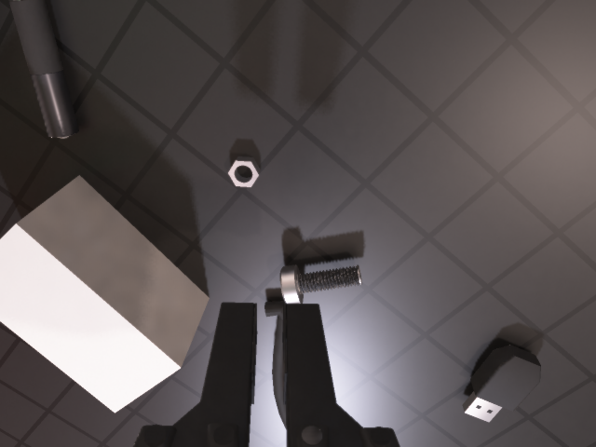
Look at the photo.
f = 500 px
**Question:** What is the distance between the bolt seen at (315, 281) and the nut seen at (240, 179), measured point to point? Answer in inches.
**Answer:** 1.9 inches.

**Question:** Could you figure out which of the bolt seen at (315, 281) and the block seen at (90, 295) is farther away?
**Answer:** The bolt.

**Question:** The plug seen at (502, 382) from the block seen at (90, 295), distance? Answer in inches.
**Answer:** 6.3 inches.

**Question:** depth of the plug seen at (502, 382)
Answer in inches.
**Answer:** 8.0 inches.

